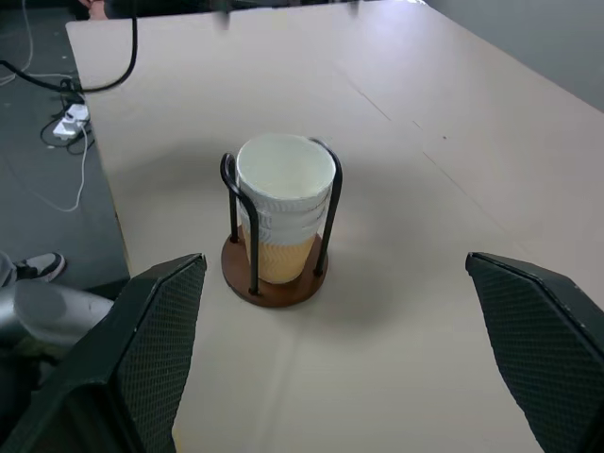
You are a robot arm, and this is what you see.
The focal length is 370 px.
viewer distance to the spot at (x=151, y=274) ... 8.1 centimetres
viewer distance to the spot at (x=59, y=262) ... 123.3 centimetres
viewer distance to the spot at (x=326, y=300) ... 33.9 centimetres
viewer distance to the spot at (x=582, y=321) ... 6.5 centimetres
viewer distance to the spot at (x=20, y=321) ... 40.6 centimetres
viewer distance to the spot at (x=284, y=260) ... 30.1 centimetres
